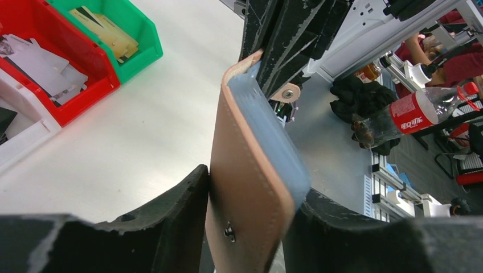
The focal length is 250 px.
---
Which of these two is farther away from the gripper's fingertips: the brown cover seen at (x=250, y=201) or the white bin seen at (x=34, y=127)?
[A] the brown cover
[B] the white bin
B
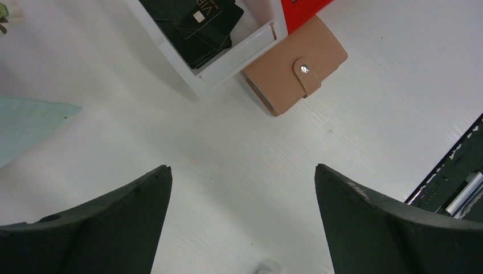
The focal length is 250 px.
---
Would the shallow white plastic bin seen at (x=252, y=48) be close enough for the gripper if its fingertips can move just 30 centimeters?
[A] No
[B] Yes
B
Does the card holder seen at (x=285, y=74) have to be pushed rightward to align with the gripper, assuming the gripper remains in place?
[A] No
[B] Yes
A
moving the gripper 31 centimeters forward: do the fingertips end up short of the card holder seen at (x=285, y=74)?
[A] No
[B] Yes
A
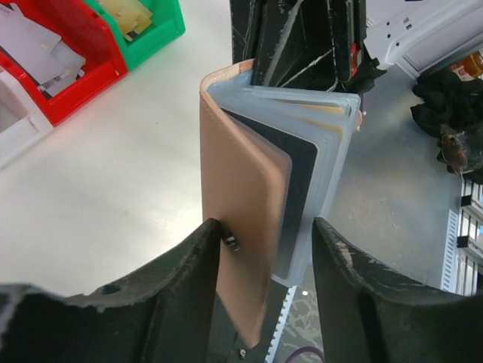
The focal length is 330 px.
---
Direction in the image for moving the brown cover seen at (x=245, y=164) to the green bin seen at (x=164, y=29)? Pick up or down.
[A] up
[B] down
A
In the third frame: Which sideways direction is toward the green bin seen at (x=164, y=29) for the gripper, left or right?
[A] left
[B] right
A
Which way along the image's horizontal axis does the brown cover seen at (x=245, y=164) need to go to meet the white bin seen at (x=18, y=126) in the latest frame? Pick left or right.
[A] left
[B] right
A
